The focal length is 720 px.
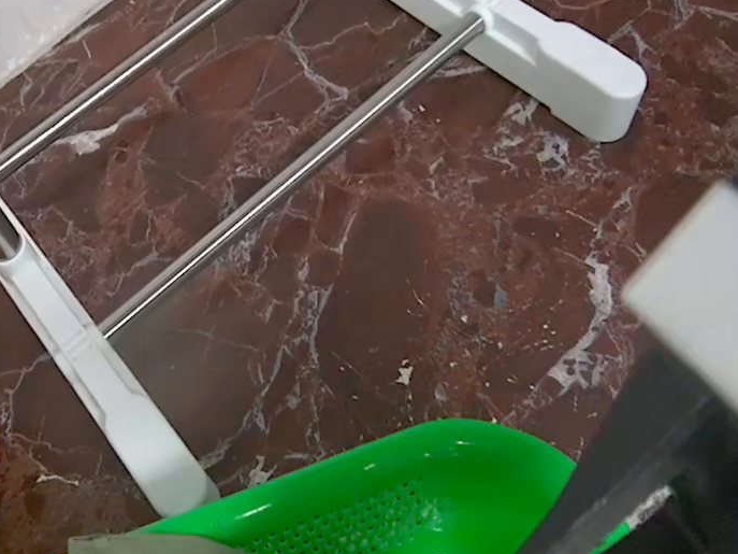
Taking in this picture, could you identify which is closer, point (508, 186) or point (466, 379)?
point (466, 379)

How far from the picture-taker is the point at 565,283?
48.9 centimetres

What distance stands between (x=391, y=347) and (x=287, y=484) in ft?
0.503

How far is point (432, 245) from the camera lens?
49.7 cm

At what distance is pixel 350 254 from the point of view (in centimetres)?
49.2

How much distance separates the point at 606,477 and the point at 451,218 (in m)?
0.333

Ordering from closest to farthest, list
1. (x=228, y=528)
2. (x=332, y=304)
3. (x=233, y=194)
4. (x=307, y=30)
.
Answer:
(x=228, y=528) → (x=332, y=304) → (x=233, y=194) → (x=307, y=30)

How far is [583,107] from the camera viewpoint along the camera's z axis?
52.6 centimetres

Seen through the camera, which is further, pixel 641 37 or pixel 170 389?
pixel 641 37

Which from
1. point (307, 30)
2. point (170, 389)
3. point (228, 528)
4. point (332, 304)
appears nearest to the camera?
point (228, 528)

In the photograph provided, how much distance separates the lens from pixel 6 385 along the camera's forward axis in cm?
44.0

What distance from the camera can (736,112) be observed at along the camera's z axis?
0.553 metres

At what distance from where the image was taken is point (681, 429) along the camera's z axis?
17.8cm

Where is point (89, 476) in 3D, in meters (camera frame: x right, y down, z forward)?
(-0.170, 0.113, 0.418)

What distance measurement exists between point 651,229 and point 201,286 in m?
0.291

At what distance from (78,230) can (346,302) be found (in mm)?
199

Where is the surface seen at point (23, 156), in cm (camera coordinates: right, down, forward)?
(-25.1, -8.2, 48.4)

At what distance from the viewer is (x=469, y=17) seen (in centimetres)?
54.0

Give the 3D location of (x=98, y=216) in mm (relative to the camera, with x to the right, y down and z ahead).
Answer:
(-199, -41, 500)

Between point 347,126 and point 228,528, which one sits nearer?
point 228,528

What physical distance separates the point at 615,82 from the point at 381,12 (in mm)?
186

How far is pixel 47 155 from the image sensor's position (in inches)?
20.52

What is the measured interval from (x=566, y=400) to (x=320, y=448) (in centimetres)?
14.4
